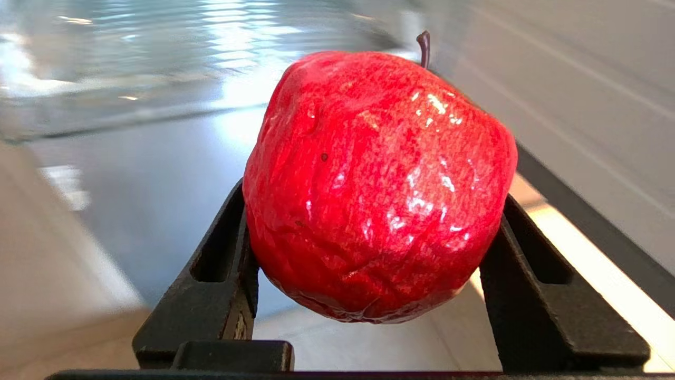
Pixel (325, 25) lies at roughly 56 cm from the camera.
